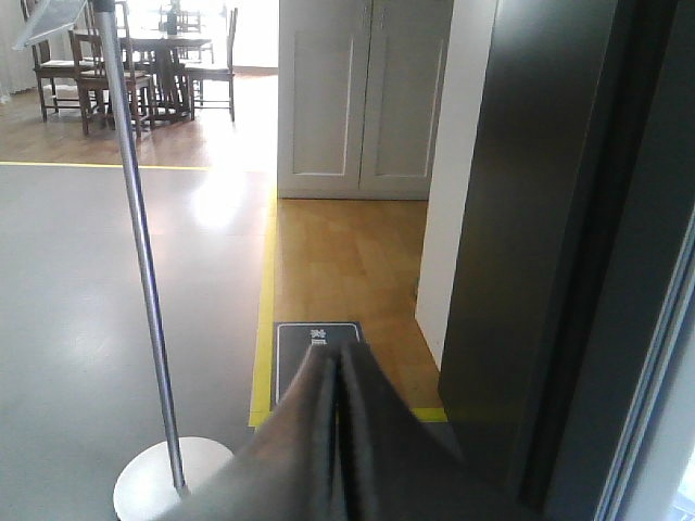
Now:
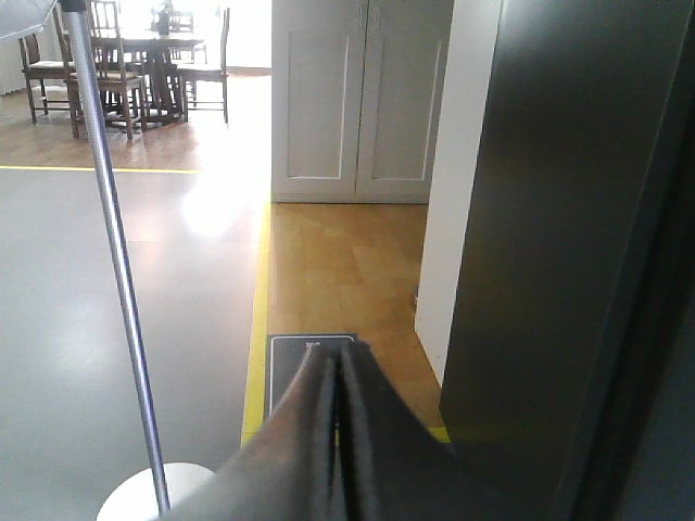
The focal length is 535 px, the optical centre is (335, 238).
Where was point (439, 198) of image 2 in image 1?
[438, 191]
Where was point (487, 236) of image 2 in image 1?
[481, 223]
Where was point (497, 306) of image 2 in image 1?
[491, 289]
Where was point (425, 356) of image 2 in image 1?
[424, 342]
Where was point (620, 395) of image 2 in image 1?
[570, 327]
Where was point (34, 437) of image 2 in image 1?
[53, 414]
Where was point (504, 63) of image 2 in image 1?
[498, 62]
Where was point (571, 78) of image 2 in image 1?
[556, 75]
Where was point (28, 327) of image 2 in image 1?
[45, 313]
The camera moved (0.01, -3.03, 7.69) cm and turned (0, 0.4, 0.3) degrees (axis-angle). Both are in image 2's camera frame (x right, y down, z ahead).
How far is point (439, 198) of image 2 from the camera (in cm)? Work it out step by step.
Match in image 1: (438, 191)
Lens distortion: small
Corrected for the turn = (438, 191) rotated by (0, -0.4, -0.3) degrees = (434, 191)
Shift in y = 191 − 198 = -7 px, too small to triangulate
Estimated depth ≈ 163.7 cm
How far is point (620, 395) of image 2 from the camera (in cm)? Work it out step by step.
Match in image 1: (570, 327)
Lens distortion: small
Corrected for the turn = (570, 327) rotated by (0, -0.4, -0.3) degrees = (566, 326)
Shift in y = 326 − 395 = -69 px
Pixels from centre = 326 − 238 = 88 px
Depth = (focal length × move down − pixels from centre × move ahead) / shift = (535 × (-3.03) − 88 × 7.69) / (-69) = (-1621.05 − 676.72) / (-69) = -2297.77 / (-69) = 33.3 cm
